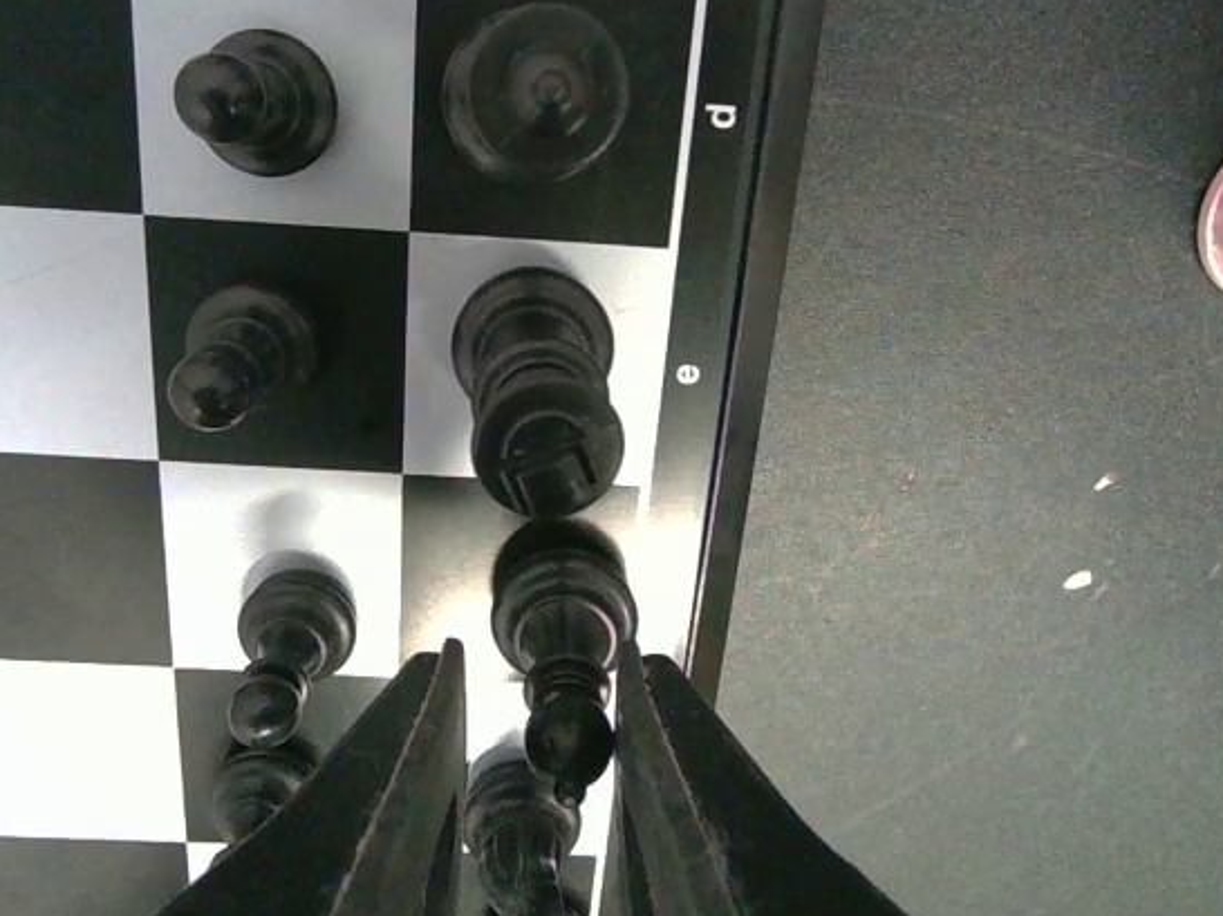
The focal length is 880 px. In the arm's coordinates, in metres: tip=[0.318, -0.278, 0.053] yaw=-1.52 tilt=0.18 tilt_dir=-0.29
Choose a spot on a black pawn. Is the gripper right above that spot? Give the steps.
Black pawn: pixel (258, 97)
Spot straight below the gripper: (543, 696)
Offset right in the picture ≈ -0.027 m
Offset up in the picture ≈ 0.062 m
Picture right, in the arm's axes = (cos(yaw), sin(yaw)) = (cos(-1.52), sin(-1.52)) = (0.051, -0.999)
Picture up, in the arm's axes = (-sin(yaw), cos(yaw)) = (0.999, 0.051)
Move = offset right * picture right + offset up * picture up = -0.027 * (0.051, -0.999) + 0.062 * (0.999, 0.051) = (0.061, 0.030) m
Target = tip + move = (0.318, -0.278) + (0.061, 0.030) = (0.379, -0.248) m
Length of the move = sqrt(0.061^2 + 0.030^2) = 0.068 m
Lined up (within 0.02 m)? 0.068 >= 0.02, so no
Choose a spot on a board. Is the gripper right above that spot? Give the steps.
Board: pixel (45, 545)
Spot straight below the gripper: (543, 696)
Offset right in the picture ≈ -0.066 m
Offset up in the picture ≈ 0.006 m
Picture right, in the arm's axes = (cos(yaw), sin(yaw)) = (cos(-1.52), sin(-1.52)) = (0.051, -0.999)
Picture up, in the arm's axes = (-sin(yaw), cos(yaw)) = (0.999, 0.051)
Move = offset right * picture right + offset up * picture up = -0.066 * (0.051, -0.999) + 0.006 * (0.999, 0.051) = (0.003, 0.066) m
Target = tip + move = (0.318, -0.278) + (0.003, 0.066) = (0.321, -0.212) m
Length of the move = sqrt(0.003^2 + 0.066^2) = 0.066 m
Lined up (within 0.02 m)? 0.066 >= 0.02, so no
